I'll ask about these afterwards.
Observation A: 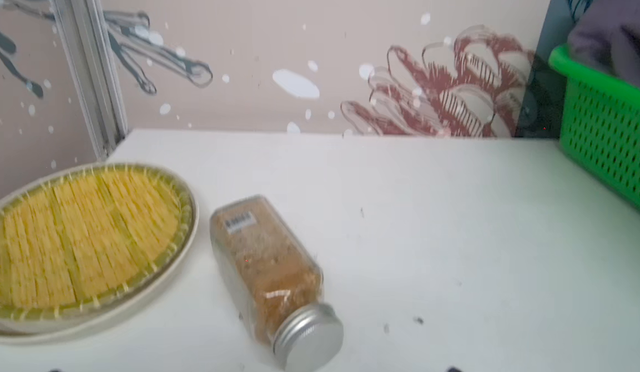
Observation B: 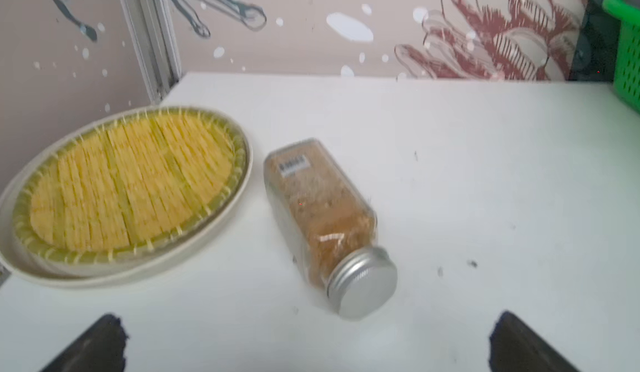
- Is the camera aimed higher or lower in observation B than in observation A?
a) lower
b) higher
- a) lower
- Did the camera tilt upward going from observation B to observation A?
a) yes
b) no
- a) yes
